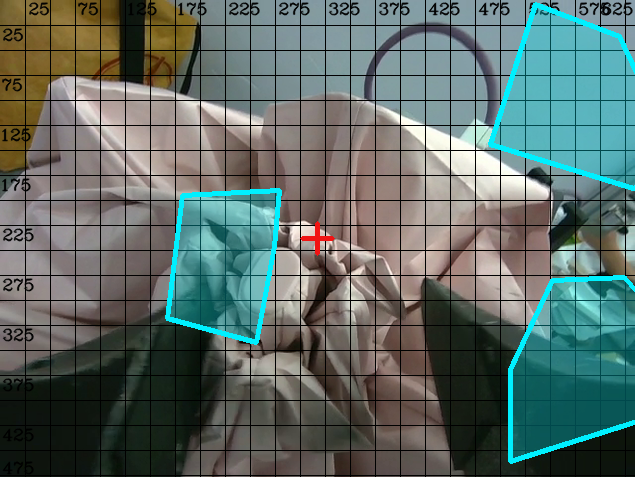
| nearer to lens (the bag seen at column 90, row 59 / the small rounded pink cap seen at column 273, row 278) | small rounded pink cap |
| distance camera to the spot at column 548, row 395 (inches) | 2.6 |
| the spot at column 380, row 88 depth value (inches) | 27.1 |
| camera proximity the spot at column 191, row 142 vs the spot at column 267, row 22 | spot at column 191, row 142 |
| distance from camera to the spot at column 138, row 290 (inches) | 6.3 |
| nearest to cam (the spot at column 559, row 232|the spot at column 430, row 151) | spot at column 430, row 151 |
